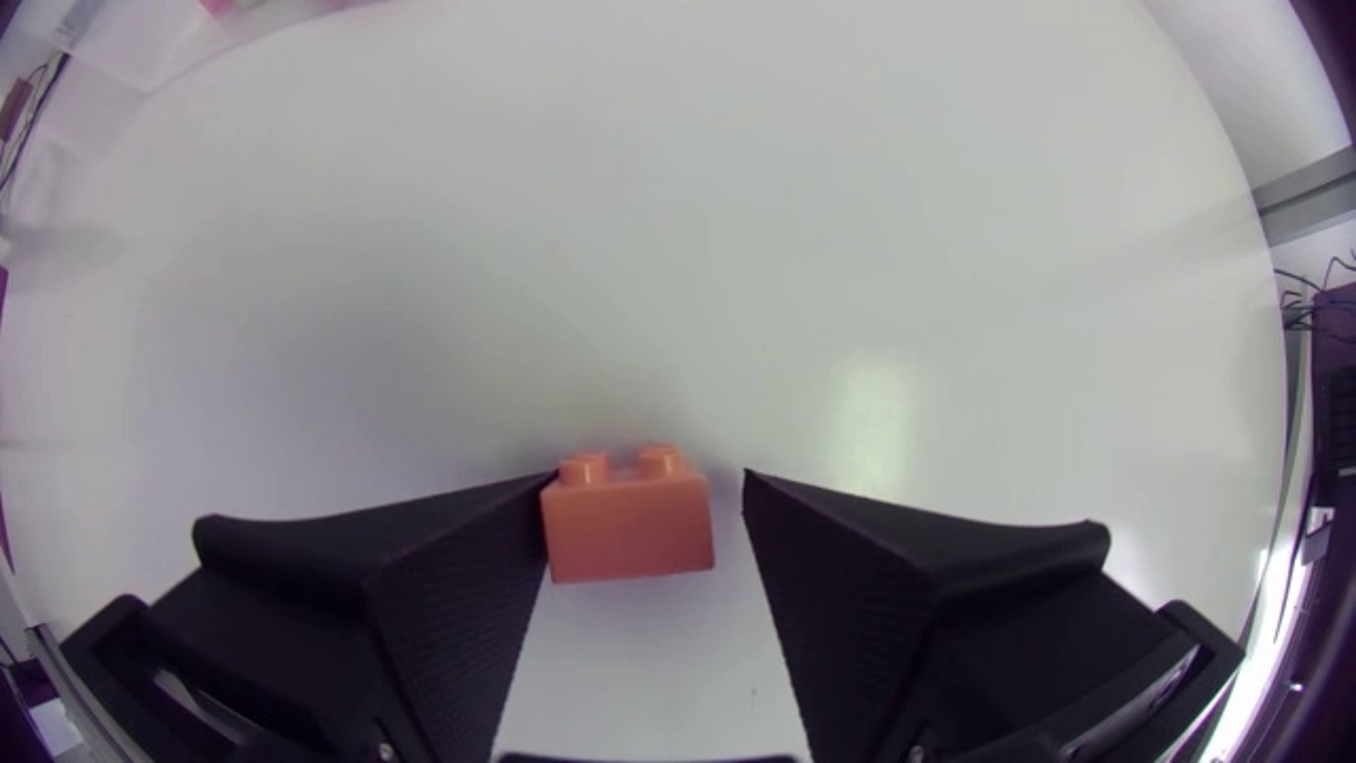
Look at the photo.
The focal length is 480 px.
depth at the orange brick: 3.9 in
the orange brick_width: 1.4 in
